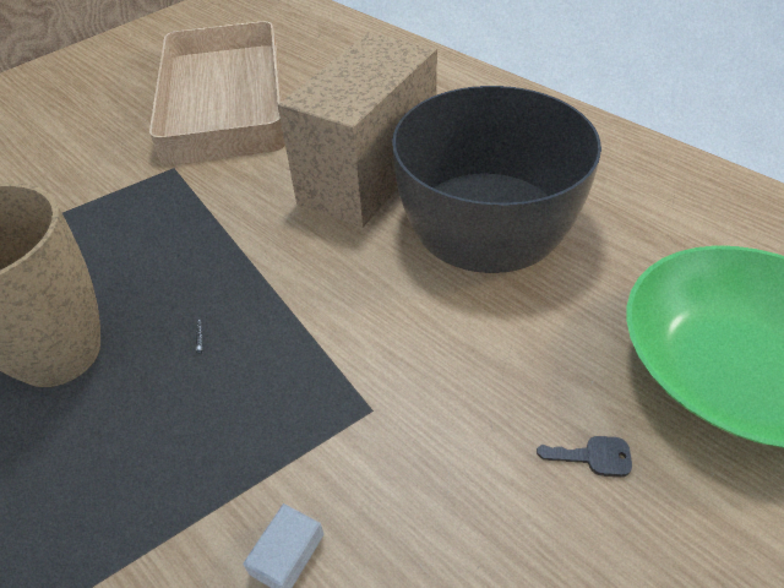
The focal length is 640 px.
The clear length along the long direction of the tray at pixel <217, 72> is 187 mm.
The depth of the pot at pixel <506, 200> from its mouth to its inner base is 67 mm.
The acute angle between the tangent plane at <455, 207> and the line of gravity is 1°.
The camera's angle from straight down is 43°.
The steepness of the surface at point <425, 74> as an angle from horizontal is 90°.
